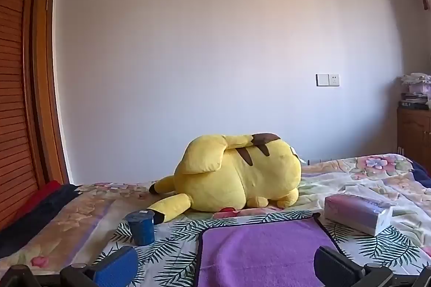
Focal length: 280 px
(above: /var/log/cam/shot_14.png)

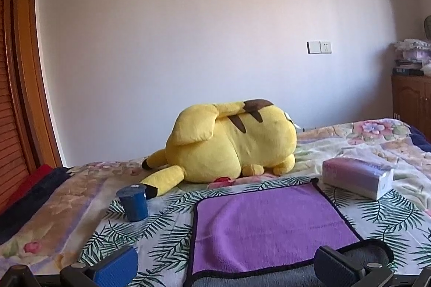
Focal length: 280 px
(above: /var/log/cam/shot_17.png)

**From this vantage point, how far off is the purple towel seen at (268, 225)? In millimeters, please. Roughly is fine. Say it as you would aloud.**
Four hundred eighty-five millimetres.

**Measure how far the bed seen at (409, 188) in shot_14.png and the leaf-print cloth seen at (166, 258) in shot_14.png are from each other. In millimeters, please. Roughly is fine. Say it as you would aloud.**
Eight hundred twenty-six millimetres.

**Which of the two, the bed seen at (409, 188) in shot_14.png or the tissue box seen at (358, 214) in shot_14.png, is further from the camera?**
The bed.

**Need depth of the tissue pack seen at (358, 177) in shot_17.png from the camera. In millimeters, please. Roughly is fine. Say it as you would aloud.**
Five hundred thirty-six millimetres.

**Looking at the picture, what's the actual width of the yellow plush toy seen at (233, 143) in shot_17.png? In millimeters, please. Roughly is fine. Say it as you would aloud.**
Two hundred thirteen millimetres.

